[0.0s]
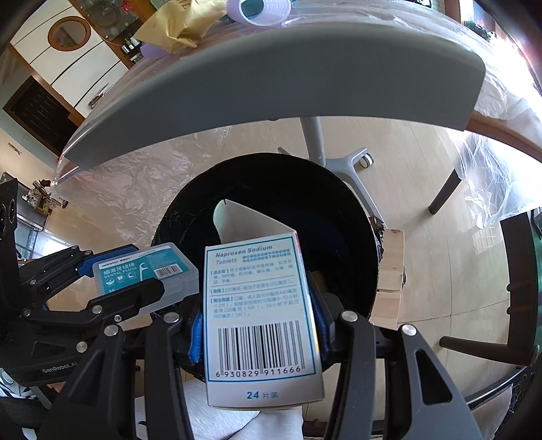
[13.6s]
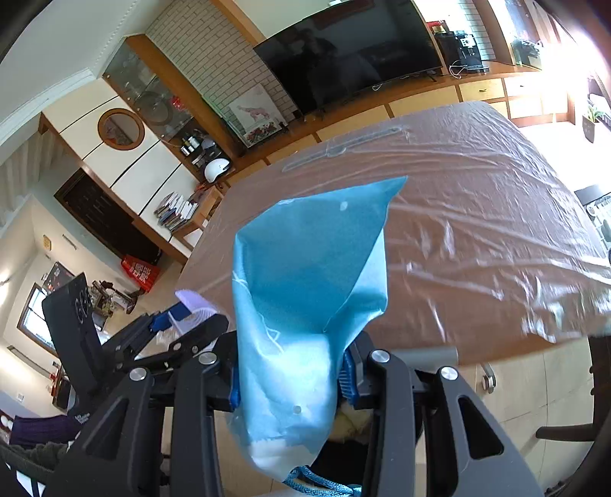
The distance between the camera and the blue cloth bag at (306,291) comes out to 9.1 centimetres.
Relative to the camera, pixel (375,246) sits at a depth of 8.3 centimetres.
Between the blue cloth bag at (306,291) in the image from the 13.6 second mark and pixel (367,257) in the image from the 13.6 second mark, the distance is 2.7 centimetres.
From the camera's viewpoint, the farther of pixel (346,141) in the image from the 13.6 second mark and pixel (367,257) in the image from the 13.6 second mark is pixel (346,141) in the image from the 13.6 second mark.
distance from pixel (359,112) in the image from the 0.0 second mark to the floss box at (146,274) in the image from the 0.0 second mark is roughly 15.1 centimetres
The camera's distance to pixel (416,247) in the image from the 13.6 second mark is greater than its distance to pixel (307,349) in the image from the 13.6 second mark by 10.3 centimetres.
